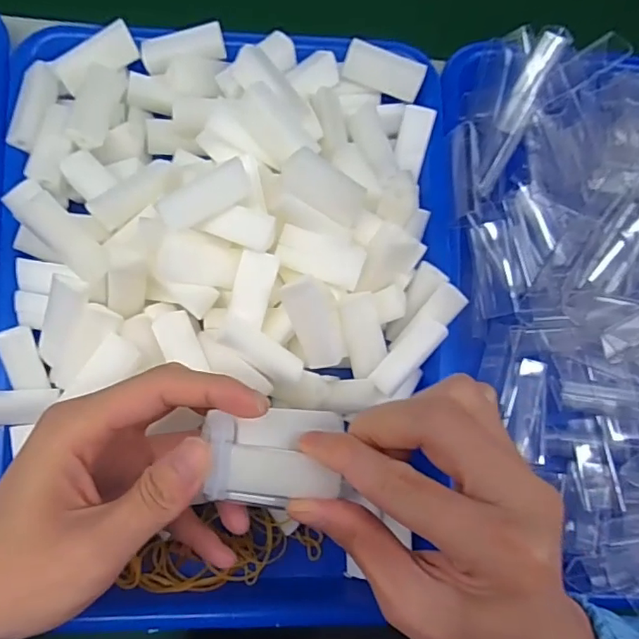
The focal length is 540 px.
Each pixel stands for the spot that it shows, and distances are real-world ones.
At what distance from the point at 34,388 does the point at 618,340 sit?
32.3cm

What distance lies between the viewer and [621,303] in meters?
0.327

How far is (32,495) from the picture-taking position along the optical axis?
188 millimetres

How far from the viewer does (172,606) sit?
267mm

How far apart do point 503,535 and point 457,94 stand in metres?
0.276

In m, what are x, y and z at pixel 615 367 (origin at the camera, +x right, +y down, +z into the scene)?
(0.166, 0.031, 0.323)

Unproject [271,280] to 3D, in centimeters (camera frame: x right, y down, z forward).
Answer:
(-2.5, -1.7, 27.8)

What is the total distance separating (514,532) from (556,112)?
0.268 metres

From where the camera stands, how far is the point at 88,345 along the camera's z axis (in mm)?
260

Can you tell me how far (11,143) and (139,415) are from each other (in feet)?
0.607

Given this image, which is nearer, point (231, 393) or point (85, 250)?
point (231, 393)

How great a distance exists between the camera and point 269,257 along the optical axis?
0.278m

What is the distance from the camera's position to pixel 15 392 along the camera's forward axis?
0.875ft

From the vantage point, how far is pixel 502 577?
0.175 meters

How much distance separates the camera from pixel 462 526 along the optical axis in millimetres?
180

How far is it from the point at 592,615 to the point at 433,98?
29.0cm

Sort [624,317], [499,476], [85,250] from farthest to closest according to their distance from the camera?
1. [624,317]
2. [85,250]
3. [499,476]

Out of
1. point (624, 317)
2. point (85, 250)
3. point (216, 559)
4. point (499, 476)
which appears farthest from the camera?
point (624, 317)

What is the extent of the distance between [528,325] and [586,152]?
0.341ft

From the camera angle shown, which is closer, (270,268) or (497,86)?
(270,268)

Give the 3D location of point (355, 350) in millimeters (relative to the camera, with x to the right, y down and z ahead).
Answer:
(18, 19, 293)

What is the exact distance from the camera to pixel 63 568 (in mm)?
176

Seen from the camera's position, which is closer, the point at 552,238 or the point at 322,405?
the point at 322,405
